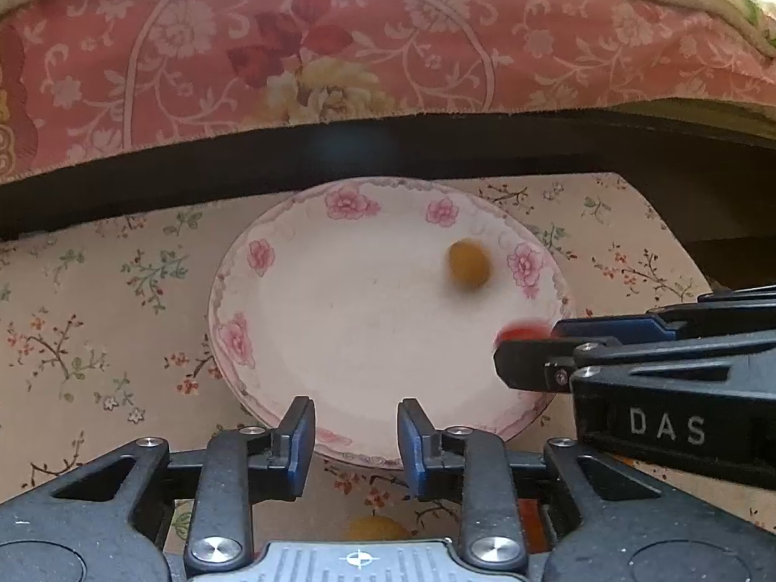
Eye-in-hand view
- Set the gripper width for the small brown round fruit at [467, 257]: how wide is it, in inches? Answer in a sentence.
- The width of the small brown round fruit at [467, 257] is 0.9 in.
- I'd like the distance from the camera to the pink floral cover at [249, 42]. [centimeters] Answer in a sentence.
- The pink floral cover at [249, 42] sits 25.9 cm from the camera.
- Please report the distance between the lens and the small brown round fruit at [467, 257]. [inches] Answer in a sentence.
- Seen from the camera, the small brown round fruit at [467, 257] lies at a depth of 10.1 in.
